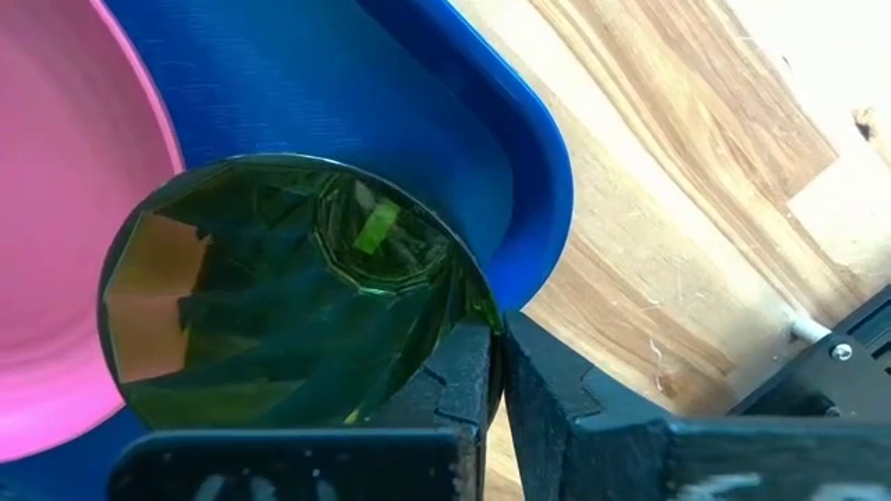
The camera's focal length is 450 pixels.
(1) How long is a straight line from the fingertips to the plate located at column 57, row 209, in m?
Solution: around 0.198 m
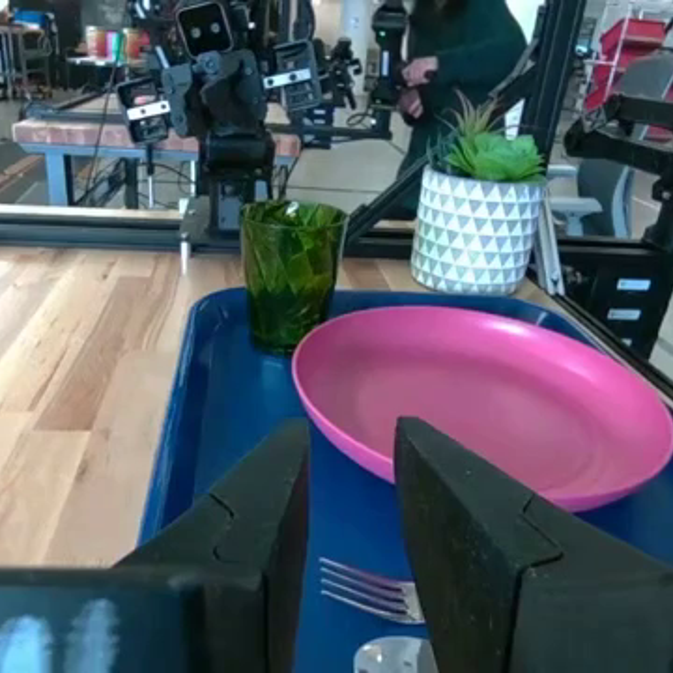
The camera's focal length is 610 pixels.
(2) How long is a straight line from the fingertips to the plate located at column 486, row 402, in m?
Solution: around 0.366 m
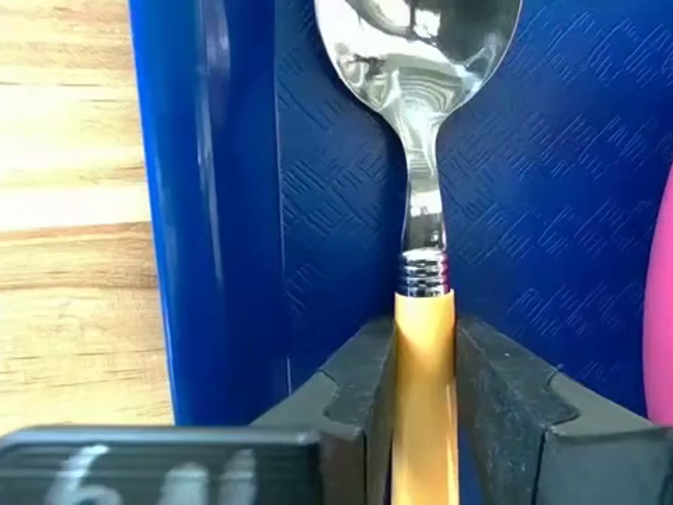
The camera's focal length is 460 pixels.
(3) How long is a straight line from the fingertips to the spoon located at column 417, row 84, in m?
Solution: around 0.057 m
